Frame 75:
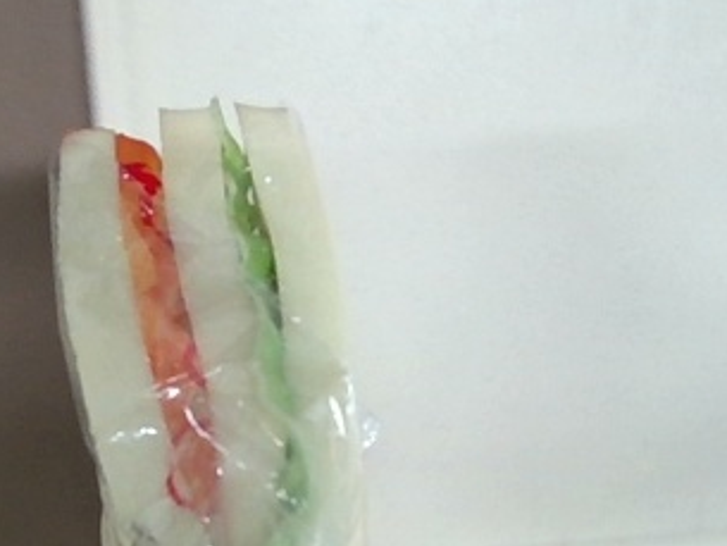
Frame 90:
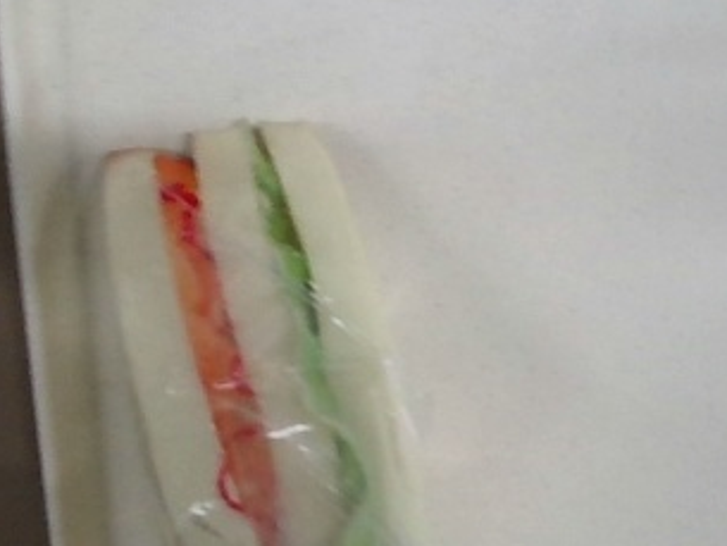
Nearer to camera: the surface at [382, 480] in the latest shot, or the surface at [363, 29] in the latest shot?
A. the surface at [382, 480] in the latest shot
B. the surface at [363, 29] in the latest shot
A
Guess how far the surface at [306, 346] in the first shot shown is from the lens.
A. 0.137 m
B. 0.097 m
A
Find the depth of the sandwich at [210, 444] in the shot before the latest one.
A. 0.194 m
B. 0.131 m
B
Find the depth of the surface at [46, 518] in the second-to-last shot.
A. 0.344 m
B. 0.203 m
A
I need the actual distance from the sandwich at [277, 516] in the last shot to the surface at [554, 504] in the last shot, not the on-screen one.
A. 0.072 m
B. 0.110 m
B
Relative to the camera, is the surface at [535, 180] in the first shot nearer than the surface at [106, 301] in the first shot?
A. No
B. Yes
A
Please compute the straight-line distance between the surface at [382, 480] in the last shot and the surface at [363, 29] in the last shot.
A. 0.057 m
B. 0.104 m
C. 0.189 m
B
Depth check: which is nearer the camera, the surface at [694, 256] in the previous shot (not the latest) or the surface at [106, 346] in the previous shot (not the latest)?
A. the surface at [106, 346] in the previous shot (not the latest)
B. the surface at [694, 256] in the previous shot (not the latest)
A
